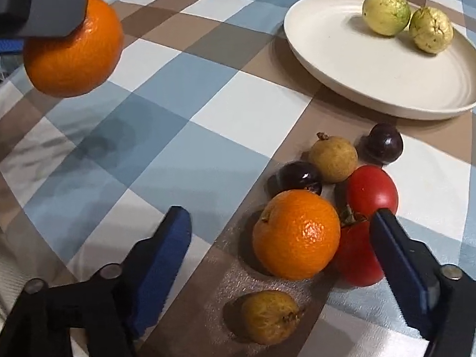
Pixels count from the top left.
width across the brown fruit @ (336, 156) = 1.1 inches
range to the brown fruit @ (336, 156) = 6.4 inches
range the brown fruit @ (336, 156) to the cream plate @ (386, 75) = 5.0 inches
